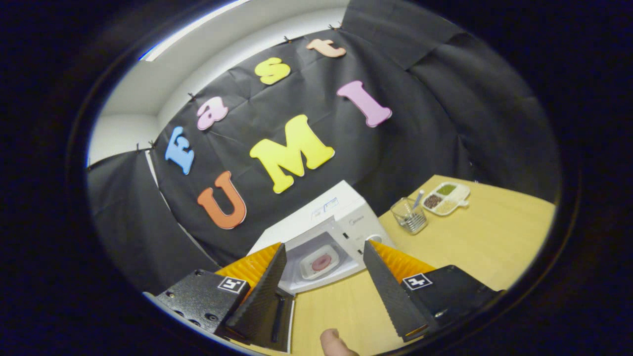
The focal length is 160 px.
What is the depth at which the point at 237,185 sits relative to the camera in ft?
2.438

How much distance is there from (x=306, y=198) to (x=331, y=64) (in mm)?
871

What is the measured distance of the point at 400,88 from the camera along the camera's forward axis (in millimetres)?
663

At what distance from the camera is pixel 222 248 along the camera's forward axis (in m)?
0.723

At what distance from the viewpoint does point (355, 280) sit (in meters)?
0.388

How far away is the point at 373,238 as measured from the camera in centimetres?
34.4

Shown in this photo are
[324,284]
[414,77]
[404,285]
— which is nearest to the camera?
[404,285]

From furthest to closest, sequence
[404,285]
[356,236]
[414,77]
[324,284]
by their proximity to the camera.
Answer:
[414,77]
[324,284]
[356,236]
[404,285]

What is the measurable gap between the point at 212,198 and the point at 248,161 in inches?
12.25

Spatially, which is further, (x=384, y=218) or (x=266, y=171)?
(x=266, y=171)

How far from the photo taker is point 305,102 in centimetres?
72.4

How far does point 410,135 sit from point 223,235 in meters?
1.195

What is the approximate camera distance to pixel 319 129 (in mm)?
739

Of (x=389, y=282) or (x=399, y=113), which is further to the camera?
(x=399, y=113)

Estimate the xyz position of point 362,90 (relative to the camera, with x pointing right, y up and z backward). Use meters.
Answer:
(0.234, 0.543, -0.684)

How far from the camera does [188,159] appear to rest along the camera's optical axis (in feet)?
2.313

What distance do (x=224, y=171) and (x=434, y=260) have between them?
3.159 feet

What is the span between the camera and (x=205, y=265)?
1.999 feet

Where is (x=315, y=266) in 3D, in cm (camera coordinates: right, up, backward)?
(-0.7, -33.9, -48.3)

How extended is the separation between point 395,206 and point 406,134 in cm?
45.7

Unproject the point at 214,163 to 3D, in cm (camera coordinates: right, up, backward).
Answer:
(-56.8, 11.4, -73.7)

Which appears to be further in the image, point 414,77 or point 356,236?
point 414,77

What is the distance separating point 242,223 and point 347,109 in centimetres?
86.4
